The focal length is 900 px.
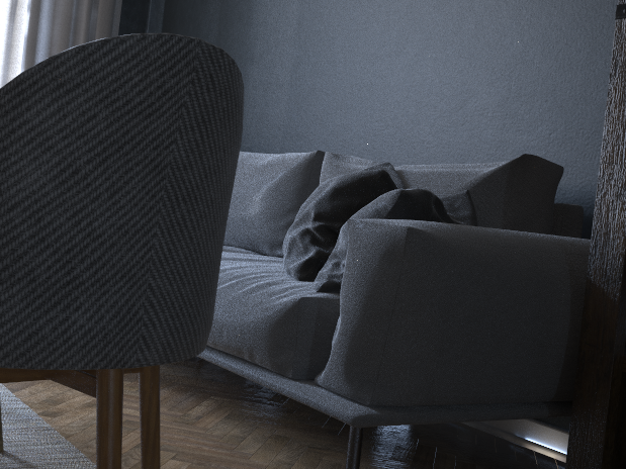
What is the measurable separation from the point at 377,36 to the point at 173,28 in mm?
1792

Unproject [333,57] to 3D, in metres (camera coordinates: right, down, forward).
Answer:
(0.08, -0.70, 3.50)

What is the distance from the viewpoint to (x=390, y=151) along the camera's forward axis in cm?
317

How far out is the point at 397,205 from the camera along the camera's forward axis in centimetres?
195

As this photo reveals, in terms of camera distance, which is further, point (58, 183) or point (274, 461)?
point (274, 461)

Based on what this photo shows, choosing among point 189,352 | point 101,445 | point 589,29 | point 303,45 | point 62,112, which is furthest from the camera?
point 303,45

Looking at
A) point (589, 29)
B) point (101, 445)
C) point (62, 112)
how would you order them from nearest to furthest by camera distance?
point (62, 112)
point (101, 445)
point (589, 29)

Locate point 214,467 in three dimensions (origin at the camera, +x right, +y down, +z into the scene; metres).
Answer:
(-0.22, 0.52, 2.01)

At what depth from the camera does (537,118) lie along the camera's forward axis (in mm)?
2631

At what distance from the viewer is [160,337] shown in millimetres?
1263

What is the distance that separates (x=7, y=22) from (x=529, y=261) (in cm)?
336

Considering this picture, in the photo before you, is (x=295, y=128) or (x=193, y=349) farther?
(x=295, y=128)

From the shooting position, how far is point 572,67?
2.54 m

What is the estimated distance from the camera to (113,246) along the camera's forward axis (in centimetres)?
118

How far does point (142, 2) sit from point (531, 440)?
11.3 ft

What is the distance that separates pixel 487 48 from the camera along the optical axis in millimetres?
2814

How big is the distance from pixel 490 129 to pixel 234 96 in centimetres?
164

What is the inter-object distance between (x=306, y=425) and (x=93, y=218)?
148 cm

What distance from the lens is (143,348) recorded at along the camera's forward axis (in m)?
1.24

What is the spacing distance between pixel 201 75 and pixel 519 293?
0.96 meters

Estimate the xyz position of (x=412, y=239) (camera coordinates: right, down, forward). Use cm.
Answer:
(19, 1, 173)

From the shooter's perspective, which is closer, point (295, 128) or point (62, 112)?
point (62, 112)

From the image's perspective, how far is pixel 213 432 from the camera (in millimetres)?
2307
